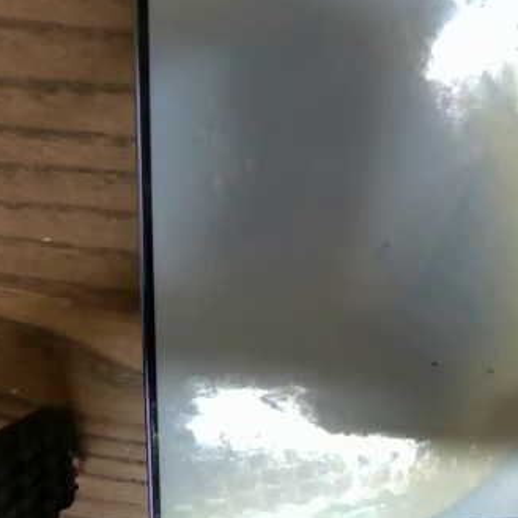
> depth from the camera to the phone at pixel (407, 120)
Its depth is about 7.2 centimetres.
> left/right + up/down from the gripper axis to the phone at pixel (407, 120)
I'd say 1.3 centimetres right and 5.7 centimetres up.
